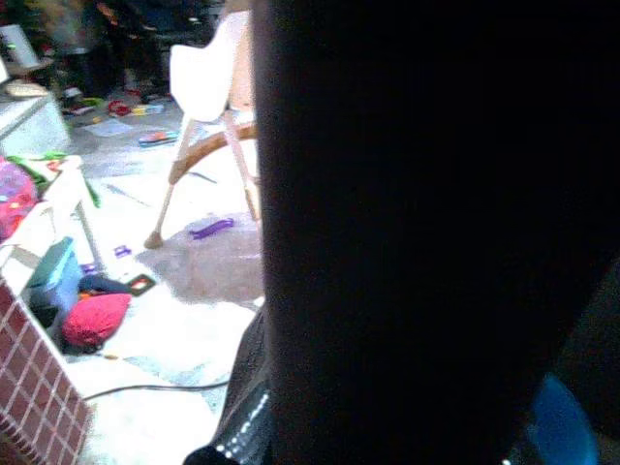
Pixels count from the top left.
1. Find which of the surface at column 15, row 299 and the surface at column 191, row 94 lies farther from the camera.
the surface at column 191, row 94
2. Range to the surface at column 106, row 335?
1045 millimetres
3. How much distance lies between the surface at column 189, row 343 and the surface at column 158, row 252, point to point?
441 millimetres
